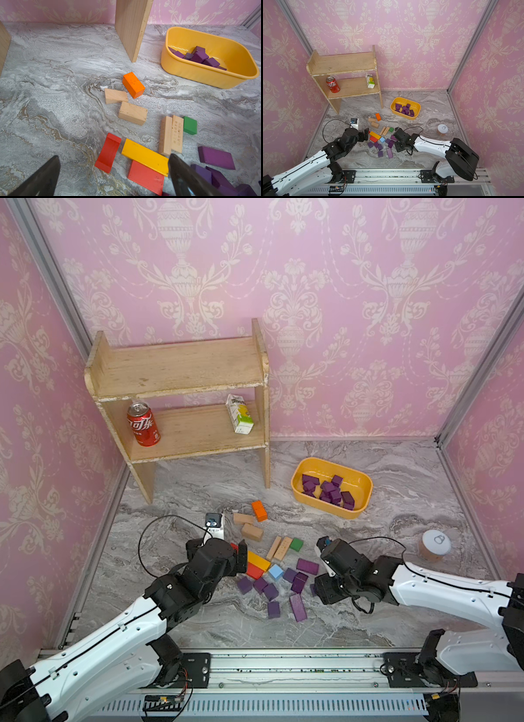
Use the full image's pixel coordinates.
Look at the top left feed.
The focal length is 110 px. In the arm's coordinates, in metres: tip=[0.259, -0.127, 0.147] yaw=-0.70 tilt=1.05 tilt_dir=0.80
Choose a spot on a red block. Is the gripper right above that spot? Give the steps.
Red block: at (145, 177)
Going straight down, the gripper lands at: (107, 166)
Gap right in the picture: about 0.068 m
Gap up in the picture: about -0.016 m
Picture right, in the arm's axes = (cos(yaw), sin(yaw)) = (cos(-0.70), sin(-0.70)) = (0.765, -0.644)
Picture up, in the arm's axes = (-sin(yaw), cos(yaw)) = (0.644, 0.765)
Move = gap right * picture right + gap up * picture up = 0.068 * (0.765, -0.644) + (-0.016) * (0.644, 0.765) = (0.042, -0.056) m
Target = tip + move = (0.259, -0.127) + (0.042, -0.056) = (0.301, -0.183) m
Distance to move = sqrt(0.042^2 + (-0.056)^2) = 0.070 m
Lined up (within 0.02 m)? 0.070 >= 0.02, so no
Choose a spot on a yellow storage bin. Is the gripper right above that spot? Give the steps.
Yellow storage bin: at (197, 75)
Going straight down, the gripper lands at: (107, 166)
Gap right in the picture: about 0.246 m
Gap up in the picture: about 0.206 m
Picture right, in the arm's axes = (cos(yaw), sin(yaw)) = (cos(-0.70), sin(-0.70)) = (0.765, -0.644)
Picture up, in the arm's axes = (-sin(yaw), cos(yaw)) = (0.644, 0.765)
Move = gap right * picture right + gap up * picture up = 0.246 * (0.765, -0.644) + 0.206 * (0.644, 0.765) = (0.321, -0.001) m
Target = tip + move = (0.259, -0.127) + (0.321, -0.001) = (0.580, -0.128) m
Distance to move = sqrt(0.321^2 + (-0.001)^2) = 0.321 m
Lined up (within 0.02 m)? 0.321 >= 0.02, so no
